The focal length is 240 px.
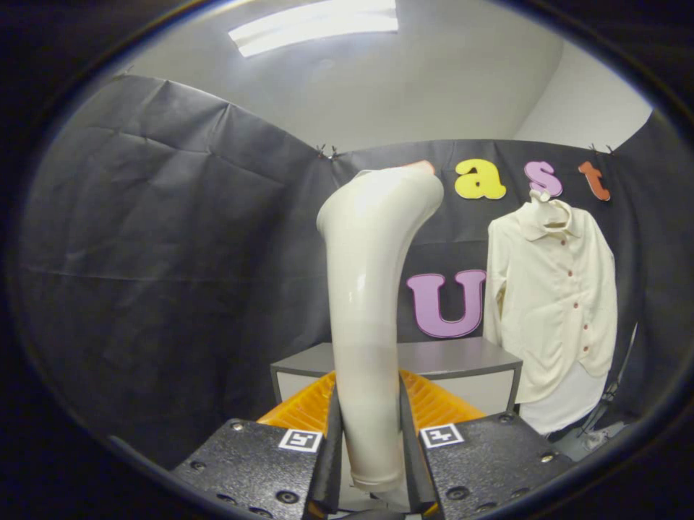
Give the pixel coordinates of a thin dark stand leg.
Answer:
(615, 386)

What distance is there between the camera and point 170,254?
0.42 meters

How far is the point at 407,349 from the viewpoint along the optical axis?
1.818 feet

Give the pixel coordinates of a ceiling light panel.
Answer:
[315, 25]

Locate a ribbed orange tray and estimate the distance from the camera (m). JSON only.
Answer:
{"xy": [434, 404], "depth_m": 0.084}

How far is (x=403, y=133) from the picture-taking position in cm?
221.1

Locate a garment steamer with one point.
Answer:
(370, 303)

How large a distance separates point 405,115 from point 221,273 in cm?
246.2

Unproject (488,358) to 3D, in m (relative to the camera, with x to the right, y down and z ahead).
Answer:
(0.275, 0.224, 0.368)

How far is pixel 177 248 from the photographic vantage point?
1.439 feet

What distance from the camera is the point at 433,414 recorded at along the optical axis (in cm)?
7.6

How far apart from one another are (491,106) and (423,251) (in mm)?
2471

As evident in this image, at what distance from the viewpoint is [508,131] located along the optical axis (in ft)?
6.60

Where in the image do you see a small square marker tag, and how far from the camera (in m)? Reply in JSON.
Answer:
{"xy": [442, 435], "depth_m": 0.054}

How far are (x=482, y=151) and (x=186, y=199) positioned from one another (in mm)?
1221

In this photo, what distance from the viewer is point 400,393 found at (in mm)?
102

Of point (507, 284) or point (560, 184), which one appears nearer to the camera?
point (507, 284)

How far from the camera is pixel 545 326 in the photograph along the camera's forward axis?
40.1cm

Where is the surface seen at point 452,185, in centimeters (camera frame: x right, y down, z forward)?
(45.1, -38.1, 91.1)

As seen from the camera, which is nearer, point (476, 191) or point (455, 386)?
point (455, 386)

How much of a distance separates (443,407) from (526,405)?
56.6cm

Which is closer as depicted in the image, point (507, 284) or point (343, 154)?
point (507, 284)

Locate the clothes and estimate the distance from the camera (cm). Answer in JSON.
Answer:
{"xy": [554, 310], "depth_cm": 40.5}
